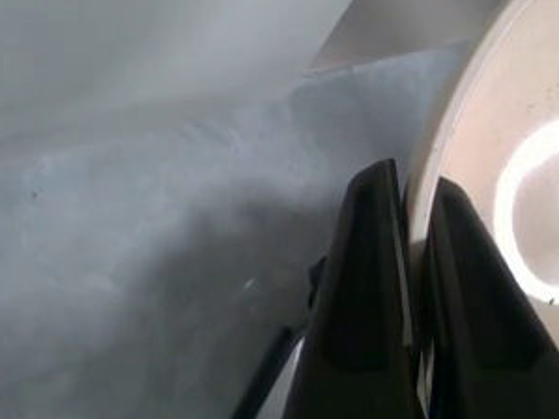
Along the camera's viewing axis, the point at (303,201) is 0.747 m out.
The camera sees the point at (537,30) at a depth of 0.133 m.
The segment joining the point at (81,292) and the point at (189,399) has a length of 0.175 m.
Given the point at (189,399) and the point at (488,171), the farther one from the lens is the point at (189,399).
